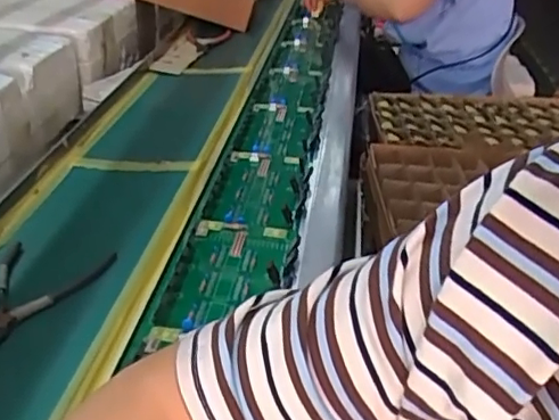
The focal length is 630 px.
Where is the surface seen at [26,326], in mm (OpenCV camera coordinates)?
(-221, 102, 547)

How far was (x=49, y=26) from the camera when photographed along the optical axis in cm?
105.9

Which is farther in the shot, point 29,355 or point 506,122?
point 506,122

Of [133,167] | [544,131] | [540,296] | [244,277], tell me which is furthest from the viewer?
[544,131]

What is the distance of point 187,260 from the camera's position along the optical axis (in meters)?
0.633

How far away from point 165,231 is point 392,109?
54.2 cm

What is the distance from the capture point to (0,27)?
108.1 cm

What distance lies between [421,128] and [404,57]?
0.568m

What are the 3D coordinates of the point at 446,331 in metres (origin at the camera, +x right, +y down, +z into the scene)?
(0.064, 0.046, 0.248)

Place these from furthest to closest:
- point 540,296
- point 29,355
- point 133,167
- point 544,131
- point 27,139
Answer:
point 544,131
point 27,139
point 133,167
point 29,355
point 540,296

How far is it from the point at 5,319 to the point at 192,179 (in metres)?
0.295

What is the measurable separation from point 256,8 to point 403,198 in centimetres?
80.4

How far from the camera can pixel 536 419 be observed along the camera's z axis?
9.39 inches

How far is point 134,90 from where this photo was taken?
1.040 metres

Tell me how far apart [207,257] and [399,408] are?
39.9cm

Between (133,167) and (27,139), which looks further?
(27,139)

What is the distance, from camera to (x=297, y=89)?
107.4 centimetres

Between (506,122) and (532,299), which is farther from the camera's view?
(506,122)

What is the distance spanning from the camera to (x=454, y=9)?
4.352 ft

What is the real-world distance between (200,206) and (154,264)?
121mm

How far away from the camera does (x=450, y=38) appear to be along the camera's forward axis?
4.551 feet

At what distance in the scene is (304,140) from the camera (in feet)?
2.987

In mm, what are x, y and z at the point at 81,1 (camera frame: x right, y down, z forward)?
(-402, -423, 1250)
